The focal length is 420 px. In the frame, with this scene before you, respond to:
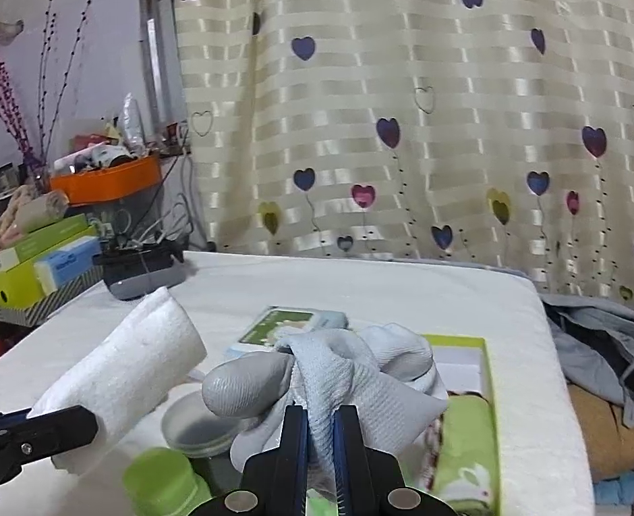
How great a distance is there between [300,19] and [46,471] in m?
0.84

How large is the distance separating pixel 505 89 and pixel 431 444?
66.1cm

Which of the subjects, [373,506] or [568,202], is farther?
[568,202]

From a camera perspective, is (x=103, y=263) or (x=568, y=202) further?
(x=568, y=202)

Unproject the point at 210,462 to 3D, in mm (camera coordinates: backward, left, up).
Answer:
(-265, 77, -144)

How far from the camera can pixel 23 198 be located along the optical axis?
1.00 metres

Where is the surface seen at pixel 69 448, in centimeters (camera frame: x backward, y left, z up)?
(-14.7, 11.2, -8.1)

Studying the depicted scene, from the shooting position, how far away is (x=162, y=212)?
106.4 centimetres

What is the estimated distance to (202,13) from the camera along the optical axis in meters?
0.72

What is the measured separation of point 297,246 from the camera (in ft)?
2.91

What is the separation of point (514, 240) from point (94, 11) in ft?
4.07

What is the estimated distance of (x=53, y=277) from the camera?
67.5cm

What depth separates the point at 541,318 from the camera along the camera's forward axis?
481 millimetres

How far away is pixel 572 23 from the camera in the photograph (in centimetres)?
60.6

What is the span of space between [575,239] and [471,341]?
0.54 meters

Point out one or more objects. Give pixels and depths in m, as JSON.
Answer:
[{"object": "grey work glove", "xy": [352, 368], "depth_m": 0.129}, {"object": "green box", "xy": [492, 401], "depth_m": 0.305}]

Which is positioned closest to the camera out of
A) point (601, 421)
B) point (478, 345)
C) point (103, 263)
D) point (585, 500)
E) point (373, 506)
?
point (373, 506)

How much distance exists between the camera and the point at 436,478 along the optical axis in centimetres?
24.1
